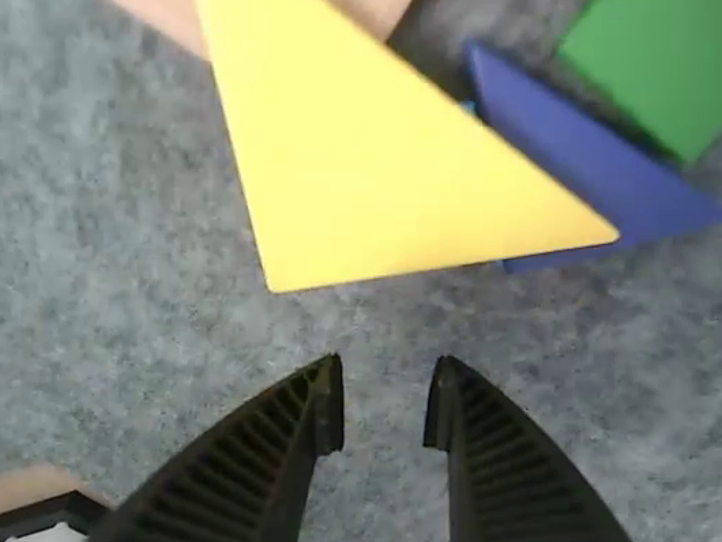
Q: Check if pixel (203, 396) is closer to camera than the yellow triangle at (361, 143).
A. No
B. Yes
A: A.
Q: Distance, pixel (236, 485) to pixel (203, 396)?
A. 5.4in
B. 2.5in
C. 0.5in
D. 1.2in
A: B.
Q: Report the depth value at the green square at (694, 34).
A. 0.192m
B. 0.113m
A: B.
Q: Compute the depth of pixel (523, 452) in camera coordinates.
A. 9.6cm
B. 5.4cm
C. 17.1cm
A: A.
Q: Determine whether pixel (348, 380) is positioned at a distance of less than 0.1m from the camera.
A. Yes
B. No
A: B.
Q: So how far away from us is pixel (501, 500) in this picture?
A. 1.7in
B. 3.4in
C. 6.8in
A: B.
